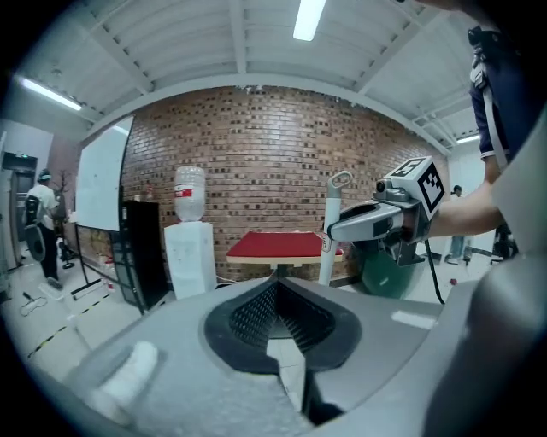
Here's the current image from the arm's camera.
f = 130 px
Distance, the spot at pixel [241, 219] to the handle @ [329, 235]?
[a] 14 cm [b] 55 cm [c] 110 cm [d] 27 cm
c
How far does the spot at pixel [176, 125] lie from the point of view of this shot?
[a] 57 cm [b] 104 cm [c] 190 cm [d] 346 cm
b
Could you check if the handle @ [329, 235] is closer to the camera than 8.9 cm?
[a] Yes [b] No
b
